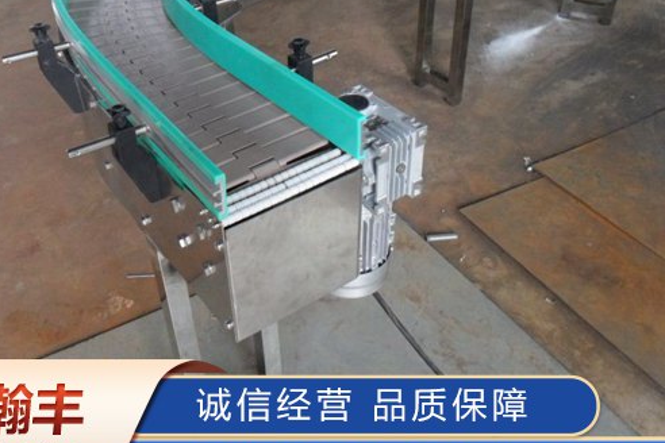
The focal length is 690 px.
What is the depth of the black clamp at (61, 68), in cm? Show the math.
Endpoints: (31, 27), (84, 112)
Actual size ≈ 15.1 cm
Size in the image = √((84 - 31)² + (112 - 27)²) = 100 px
Depth = focal length × actual size / size in the image = 690 × 15.1 / 100 = 104.2 cm
